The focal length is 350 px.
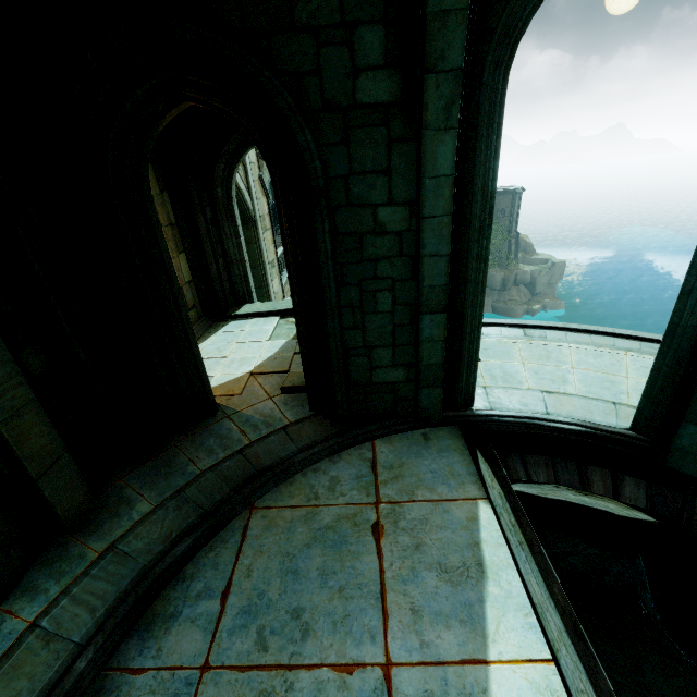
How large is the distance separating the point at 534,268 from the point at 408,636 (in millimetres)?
53355

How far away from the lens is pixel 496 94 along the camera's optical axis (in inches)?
152

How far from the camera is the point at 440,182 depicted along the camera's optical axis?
3.98 m

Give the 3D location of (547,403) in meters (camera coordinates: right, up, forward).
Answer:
(3.31, -0.91, 5.80)

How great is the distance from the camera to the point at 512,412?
18.3 feet

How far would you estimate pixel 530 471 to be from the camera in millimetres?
5262

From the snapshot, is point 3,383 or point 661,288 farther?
point 661,288

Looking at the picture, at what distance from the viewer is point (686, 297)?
159 inches

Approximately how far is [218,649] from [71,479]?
278cm

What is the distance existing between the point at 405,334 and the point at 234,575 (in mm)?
3546

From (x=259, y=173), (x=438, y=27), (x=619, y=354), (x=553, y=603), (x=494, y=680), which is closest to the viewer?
(x=494, y=680)

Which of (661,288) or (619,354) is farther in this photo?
(661,288)

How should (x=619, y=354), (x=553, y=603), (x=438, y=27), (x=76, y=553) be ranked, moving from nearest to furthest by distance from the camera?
(x=438, y=27), (x=553, y=603), (x=76, y=553), (x=619, y=354)

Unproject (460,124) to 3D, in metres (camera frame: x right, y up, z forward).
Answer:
(1.20, 2.40, 3.74)

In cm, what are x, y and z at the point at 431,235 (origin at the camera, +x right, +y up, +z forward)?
(102, 138, 427)

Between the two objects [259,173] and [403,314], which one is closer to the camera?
[403,314]

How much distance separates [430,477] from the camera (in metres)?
4.71

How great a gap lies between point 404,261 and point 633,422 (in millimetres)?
3997

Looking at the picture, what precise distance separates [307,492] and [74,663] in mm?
2603

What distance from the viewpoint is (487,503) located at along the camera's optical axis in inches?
169

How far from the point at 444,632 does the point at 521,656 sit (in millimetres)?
627

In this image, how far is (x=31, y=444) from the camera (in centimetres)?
387

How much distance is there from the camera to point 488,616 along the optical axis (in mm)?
3234
